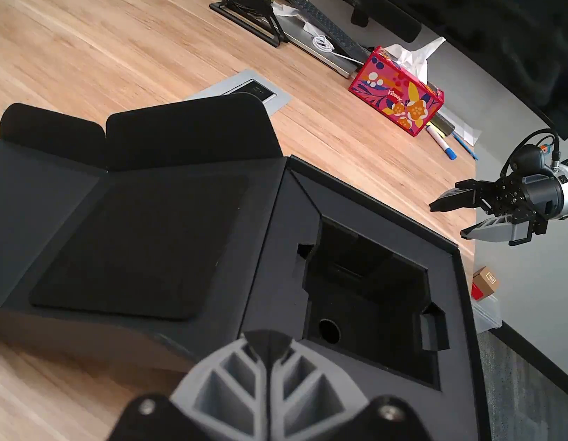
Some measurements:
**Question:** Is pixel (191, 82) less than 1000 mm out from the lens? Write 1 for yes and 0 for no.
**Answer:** 1

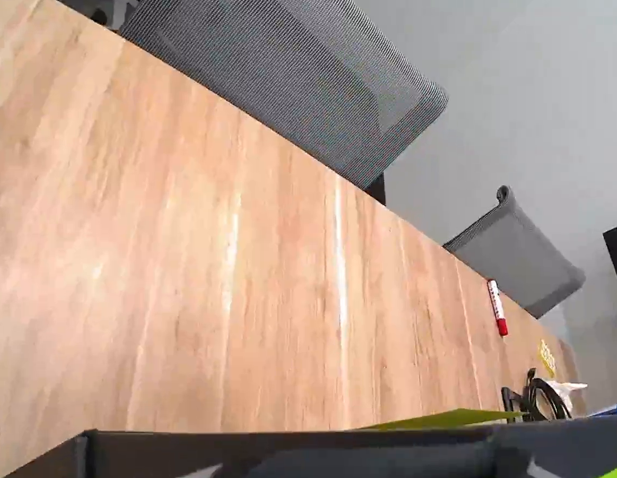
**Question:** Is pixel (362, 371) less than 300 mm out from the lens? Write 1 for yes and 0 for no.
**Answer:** 0

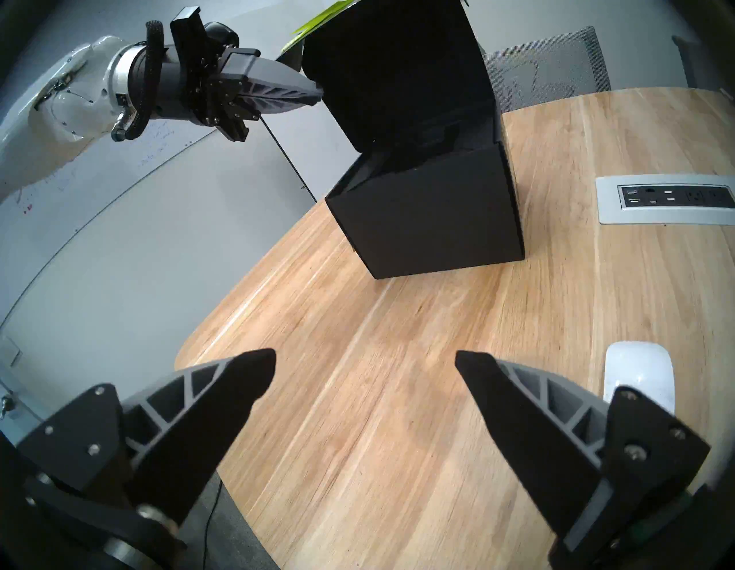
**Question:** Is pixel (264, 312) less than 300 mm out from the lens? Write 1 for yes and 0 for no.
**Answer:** 0

